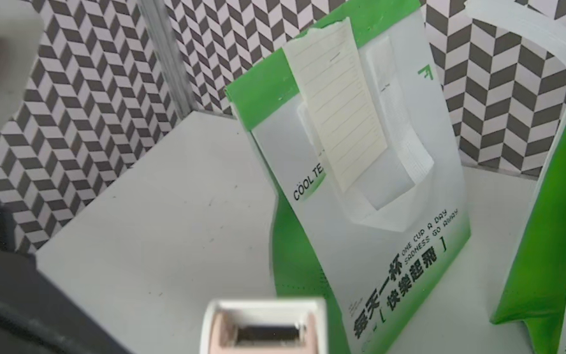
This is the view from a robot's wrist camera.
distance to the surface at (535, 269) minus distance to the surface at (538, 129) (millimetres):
-160
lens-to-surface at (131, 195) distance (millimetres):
639
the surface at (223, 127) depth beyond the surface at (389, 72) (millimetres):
382
